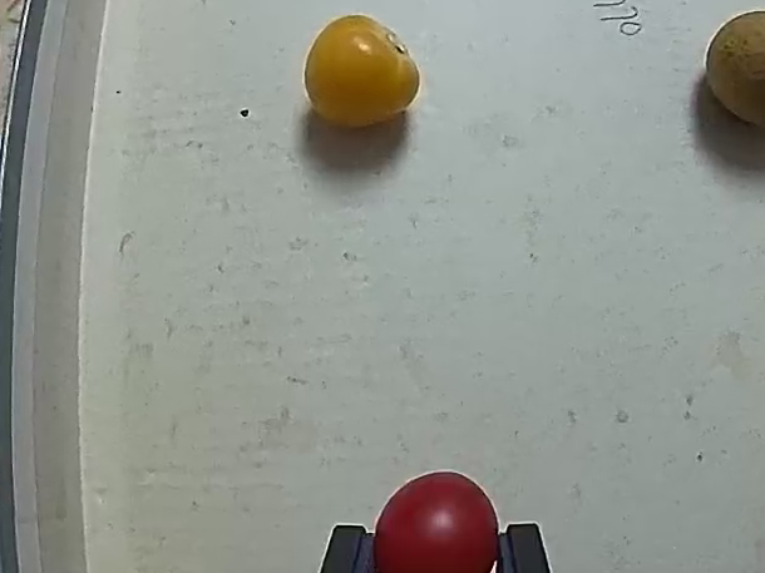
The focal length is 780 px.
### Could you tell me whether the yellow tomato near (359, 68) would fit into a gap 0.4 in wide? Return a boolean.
False

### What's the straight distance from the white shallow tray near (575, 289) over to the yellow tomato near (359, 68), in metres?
0.061 m.

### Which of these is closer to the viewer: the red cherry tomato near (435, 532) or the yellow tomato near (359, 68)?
The red cherry tomato.

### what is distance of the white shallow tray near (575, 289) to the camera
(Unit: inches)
6.1 in.

